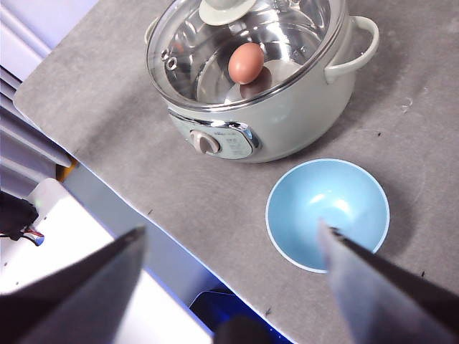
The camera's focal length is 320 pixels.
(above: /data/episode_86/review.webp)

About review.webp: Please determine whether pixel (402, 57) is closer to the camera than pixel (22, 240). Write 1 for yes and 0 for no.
1
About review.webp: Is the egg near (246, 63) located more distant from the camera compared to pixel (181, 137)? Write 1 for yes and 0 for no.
0
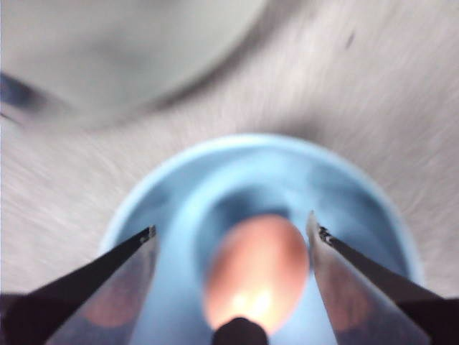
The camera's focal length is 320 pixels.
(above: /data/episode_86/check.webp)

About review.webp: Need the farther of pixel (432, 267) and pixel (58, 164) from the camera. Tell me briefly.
Seen from the camera, of pixel (432, 267) and pixel (58, 164) the further one is pixel (58, 164).
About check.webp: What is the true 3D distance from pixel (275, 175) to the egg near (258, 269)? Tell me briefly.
From pixel (275, 175) to the egg near (258, 269) it is 1.6 inches.
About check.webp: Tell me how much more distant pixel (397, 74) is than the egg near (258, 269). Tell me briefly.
Depth-wise, pixel (397, 74) exceeds the egg near (258, 269) by 1.7 inches.
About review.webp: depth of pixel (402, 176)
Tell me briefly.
Pixel (402, 176) has a depth from the camera of 14.5 inches.
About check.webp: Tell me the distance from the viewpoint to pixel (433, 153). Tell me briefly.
The camera sees pixel (433, 153) at a depth of 6.9 inches.
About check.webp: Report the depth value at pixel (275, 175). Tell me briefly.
Pixel (275, 175) is at a depth of 5.7 inches.
